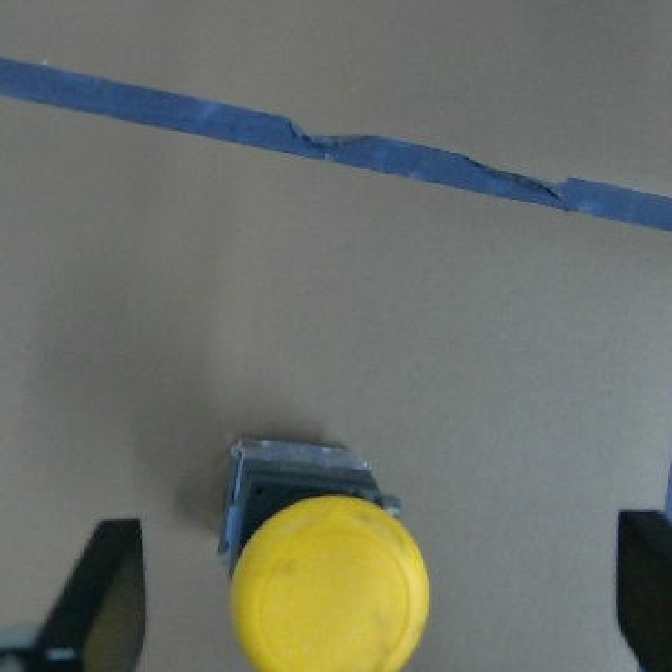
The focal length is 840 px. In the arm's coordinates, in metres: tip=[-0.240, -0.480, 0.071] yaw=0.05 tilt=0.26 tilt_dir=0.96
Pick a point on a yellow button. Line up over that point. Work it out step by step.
Yellow button: pixel (327, 585)
Going straight down, the gripper lands at: (370, 535)
Offset right in the image ≈ -0.008 m
Offset up in the image ≈ -0.009 m
Image right, in the arm's axes = (cos(yaw), sin(yaw)) = (cos(0.05), sin(0.05)) = (0.999, 0.050)
Image up, in the arm's axes = (-sin(yaw), cos(yaw)) = (-0.050, 0.999)
Move = offset right * image right + offset up * image up = -0.008 * (0.999, 0.050) + (-0.009) * (-0.050, 0.999) = (-0.008, -0.009) m
Target = tip + move = (-0.240, -0.480) + (-0.008, -0.009) = (-0.248, -0.489) m
Distance to move = sqrt((-0.008)^2 + (-0.009)^2) = 0.012 m
Already lined up (within 0.02 m)? 0.012 < 0.02, so yes
